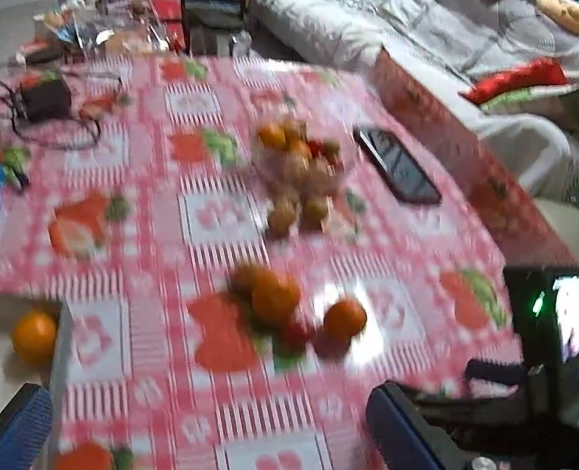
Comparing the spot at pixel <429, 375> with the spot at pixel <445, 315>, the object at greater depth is the spot at pixel <445, 315>.
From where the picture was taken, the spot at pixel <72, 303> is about 25.0 centimetres away.
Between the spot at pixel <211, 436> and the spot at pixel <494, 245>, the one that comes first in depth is the spot at pixel <211, 436>.
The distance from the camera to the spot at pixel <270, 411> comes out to 23.5 centimetres.
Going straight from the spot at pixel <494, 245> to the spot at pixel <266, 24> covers 230.4 centimetres.
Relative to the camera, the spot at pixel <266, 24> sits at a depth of 222.5 centimetres.
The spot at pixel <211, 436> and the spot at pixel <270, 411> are 4.5 centimetres apart.
